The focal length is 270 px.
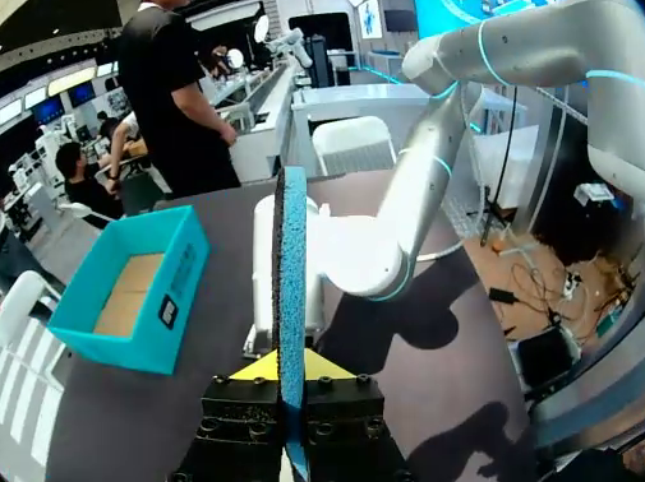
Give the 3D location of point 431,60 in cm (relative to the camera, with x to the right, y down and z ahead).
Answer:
(18.7, -29.6, 34.8)

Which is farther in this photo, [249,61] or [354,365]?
[249,61]

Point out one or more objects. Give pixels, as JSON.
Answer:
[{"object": "insole", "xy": [291, 254]}]

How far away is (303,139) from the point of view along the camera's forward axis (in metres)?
1.781

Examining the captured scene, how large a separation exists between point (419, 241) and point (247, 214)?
1.784 feet

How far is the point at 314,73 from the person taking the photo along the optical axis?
9.310 ft

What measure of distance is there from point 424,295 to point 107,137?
17.305ft

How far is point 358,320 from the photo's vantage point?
1.615 feet

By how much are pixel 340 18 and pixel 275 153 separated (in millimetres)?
5587

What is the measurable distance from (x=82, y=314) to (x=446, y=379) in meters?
0.804

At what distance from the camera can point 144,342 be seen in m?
0.356

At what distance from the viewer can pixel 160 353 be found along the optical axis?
393 mm

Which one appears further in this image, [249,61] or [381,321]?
[249,61]

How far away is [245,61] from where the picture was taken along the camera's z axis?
545.3 centimetres

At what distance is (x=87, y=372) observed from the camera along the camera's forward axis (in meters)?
0.391

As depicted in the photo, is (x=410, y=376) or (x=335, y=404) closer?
(x=335, y=404)

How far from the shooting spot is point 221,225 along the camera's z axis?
0.757m

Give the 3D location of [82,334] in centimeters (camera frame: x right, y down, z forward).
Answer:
(-43.3, 17.2, 32.4)
